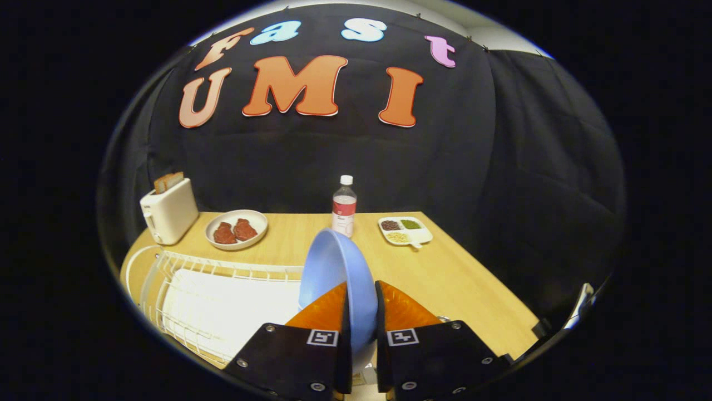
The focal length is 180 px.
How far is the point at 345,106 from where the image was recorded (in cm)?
53.0

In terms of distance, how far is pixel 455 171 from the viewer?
0.70 metres

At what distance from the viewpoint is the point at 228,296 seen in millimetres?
240

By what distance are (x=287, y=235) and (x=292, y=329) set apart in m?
0.45

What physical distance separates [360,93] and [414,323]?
0.68 meters

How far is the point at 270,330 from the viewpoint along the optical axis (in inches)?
2.38

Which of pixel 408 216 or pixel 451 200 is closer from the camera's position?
pixel 408 216

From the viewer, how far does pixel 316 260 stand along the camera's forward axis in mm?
238

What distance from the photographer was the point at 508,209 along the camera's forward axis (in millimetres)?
635

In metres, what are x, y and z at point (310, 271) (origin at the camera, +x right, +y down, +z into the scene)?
(-0.070, 0.104, 0.240)

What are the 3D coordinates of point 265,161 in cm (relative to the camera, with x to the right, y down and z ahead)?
(-33.8, -18.9, 57.3)

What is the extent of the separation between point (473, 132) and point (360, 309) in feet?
2.80

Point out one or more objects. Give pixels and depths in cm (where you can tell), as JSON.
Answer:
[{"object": "white toaster", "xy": [169, 211]}, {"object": "wooden table", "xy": [445, 279], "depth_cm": 35.9}, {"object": "clear bottle", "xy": [345, 206]}, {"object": "divided snack tray", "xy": [404, 230], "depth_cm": 52.4}, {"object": "white wire dish rack", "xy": [183, 289]}, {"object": "light blue plate", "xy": [337, 267]}]

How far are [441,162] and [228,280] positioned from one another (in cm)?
82.8

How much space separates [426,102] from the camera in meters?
0.56

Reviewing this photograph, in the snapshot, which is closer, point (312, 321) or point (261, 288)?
point (312, 321)

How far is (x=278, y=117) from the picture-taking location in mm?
508

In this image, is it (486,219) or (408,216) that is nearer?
(408,216)
